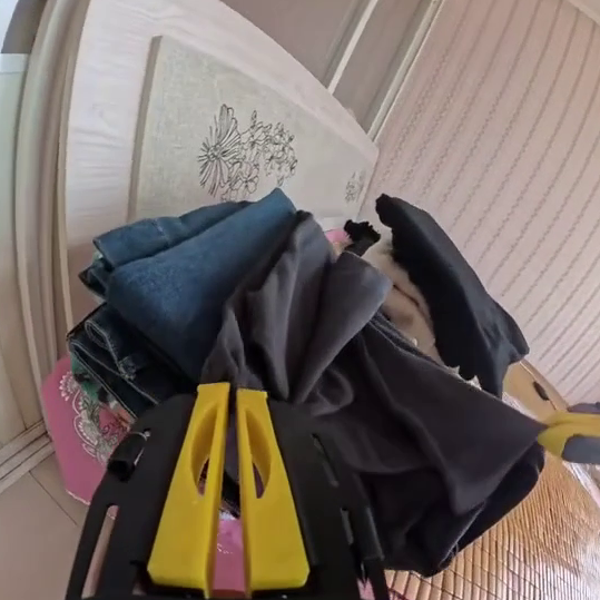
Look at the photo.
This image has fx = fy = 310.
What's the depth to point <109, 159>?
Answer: roughly 30.2 centimeters
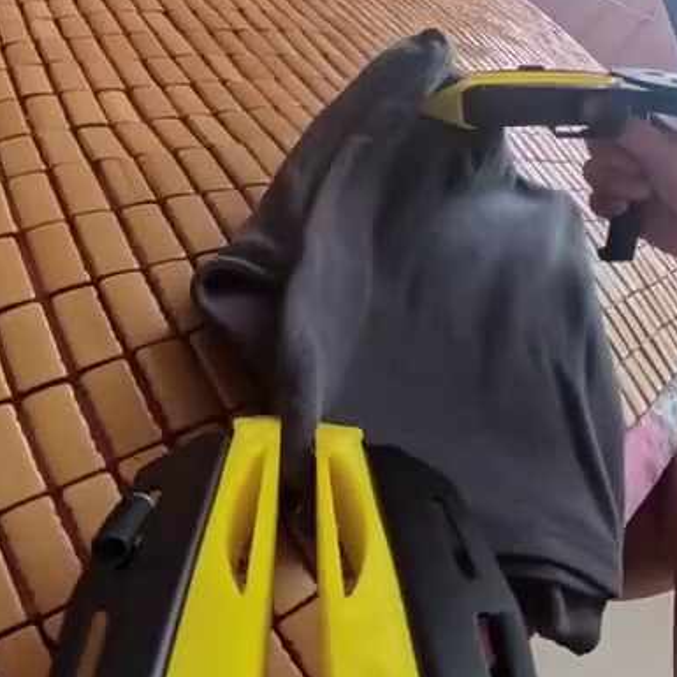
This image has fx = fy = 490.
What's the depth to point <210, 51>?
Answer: roughly 35.3 centimeters
